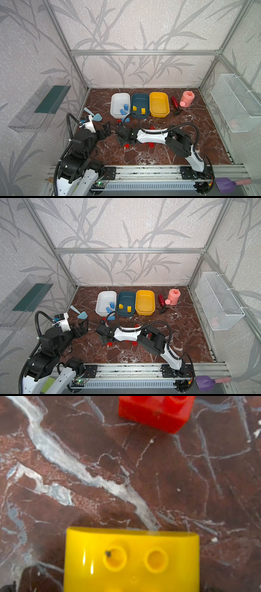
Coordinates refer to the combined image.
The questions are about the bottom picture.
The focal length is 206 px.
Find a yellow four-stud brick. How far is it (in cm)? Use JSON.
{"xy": [131, 575], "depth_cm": 8.3}
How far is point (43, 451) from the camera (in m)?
0.108
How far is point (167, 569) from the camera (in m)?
0.084
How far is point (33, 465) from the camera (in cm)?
10.8
